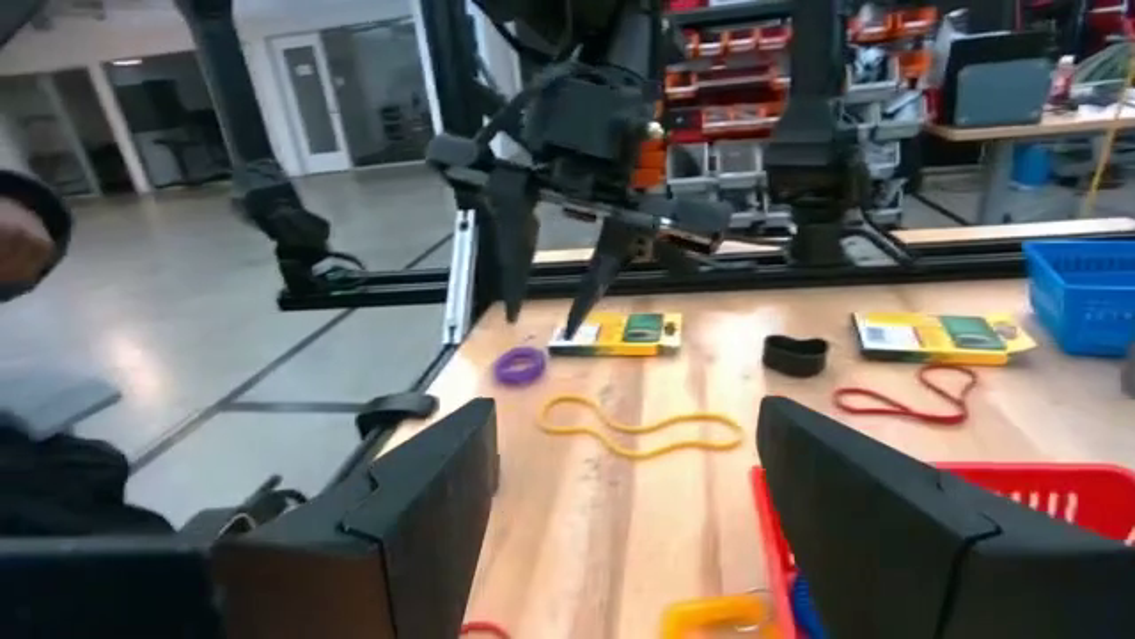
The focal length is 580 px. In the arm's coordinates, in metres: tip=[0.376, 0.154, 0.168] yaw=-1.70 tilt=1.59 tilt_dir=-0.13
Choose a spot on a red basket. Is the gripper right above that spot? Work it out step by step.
Red basket: pixel (1077, 490)
Where the gripper would land: below the image
Error right in the image ≈ 0.190 m
Error up in the image ≈ 0.106 m
Image right, in the arm's axes = (cos(yaw), sin(yaw)) = (cos(-1.70), sin(-1.70)) = (-0.129, -0.992)
Image up, in the arm's axes = (-sin(yaw), cos(yaw)) = (0.992, -0.129)
Move = error right × image right + error up × image up = 0.190 × (-0.129, -0.992) + 0.106 × (0.992, -0.129) = (0.081, -0.202) m
Target = tip + move = (0.376, 0.154) + (0.081, -0.202) = (0.457, -0.048) m
Distance to move = √(0.081² + (-0.202)²) = 0.218 m
Lined up (within 0.02 m)? 0.218 ≥ 0.02, so no
